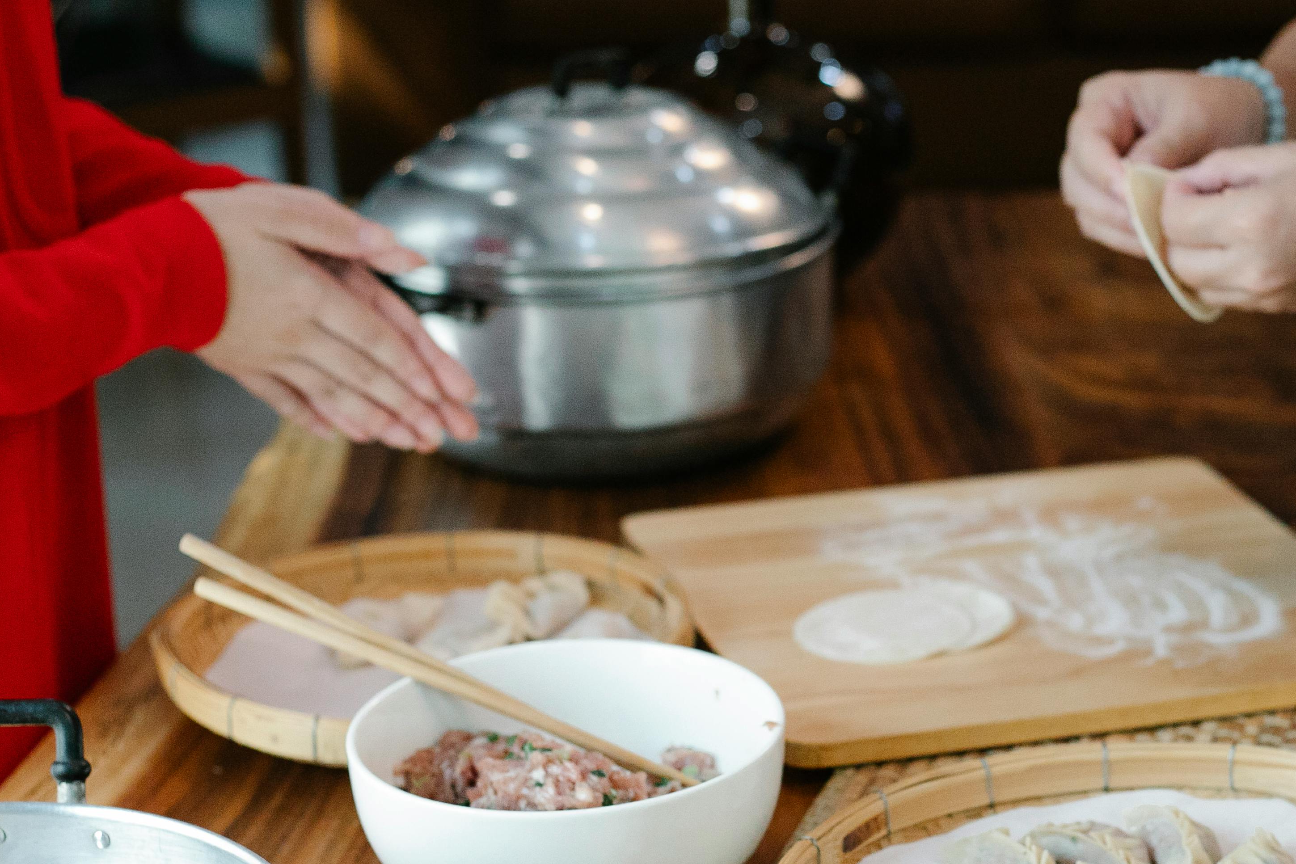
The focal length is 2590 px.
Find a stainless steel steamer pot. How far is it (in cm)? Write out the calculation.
Pixel: (616, 280)
Edges: (382, 182), (819, 371)
Apparent span = sqrt((819 - 382)^2 + (371 - 182)^2) = 476 px
Real span: about 27.7 cm
Depth = focal length * real span / apparent span = 2590 * 27.7 / 476 = 150.7 cm
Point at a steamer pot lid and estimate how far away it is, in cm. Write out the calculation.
Pixel: (589, 191)
Edges: (359, 204), (805, 186)
Apparent span = sqrt((805 - 359)^2 + (204 - 186)^2) = 446 px
Real span: about 25.7 cm
Depth = focal length * real span / apparent span = 2590 * 25.7 / 446 = 149.2 cm
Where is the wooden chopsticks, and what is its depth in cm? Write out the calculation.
Pixel: (382, 647)
Edges: (179, 549), (697, 783)
Apparent span = sqrt((697 - 179)^2 + (783 - 549)^2) = 568 px
Real span: about 24.9 cm
Depth = focal length * real span / apparent span = 2590 * 24.9 / 568 = 113.5 cm
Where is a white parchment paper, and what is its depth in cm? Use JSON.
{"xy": [1229, 825], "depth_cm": 115.8}
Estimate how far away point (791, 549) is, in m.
1.49
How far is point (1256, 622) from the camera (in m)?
1.38
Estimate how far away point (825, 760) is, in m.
1.25
